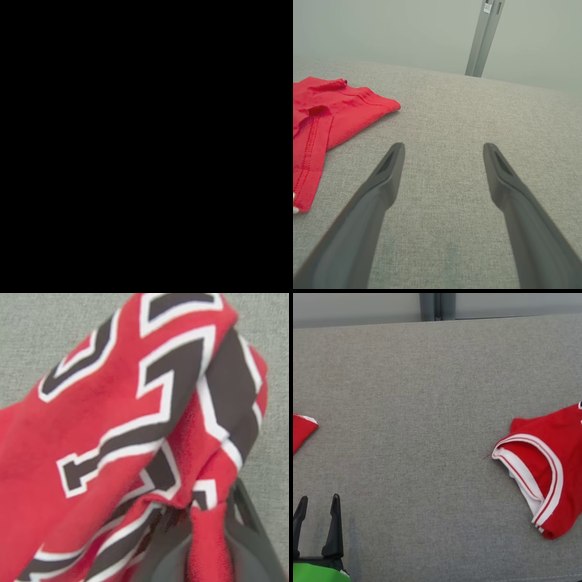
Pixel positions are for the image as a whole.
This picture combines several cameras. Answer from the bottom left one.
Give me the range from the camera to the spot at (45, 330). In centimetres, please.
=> Close to 22.8 centimetres.
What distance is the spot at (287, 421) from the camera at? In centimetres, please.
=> 15.9 centimetres, roughly.
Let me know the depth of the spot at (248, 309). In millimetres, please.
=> I'd say 195 millimetres.
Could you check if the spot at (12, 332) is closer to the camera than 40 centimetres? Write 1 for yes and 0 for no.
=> 1
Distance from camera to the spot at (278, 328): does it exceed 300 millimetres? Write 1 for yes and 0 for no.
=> 0
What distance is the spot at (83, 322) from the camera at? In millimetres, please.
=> Depth: 222 millimetres.
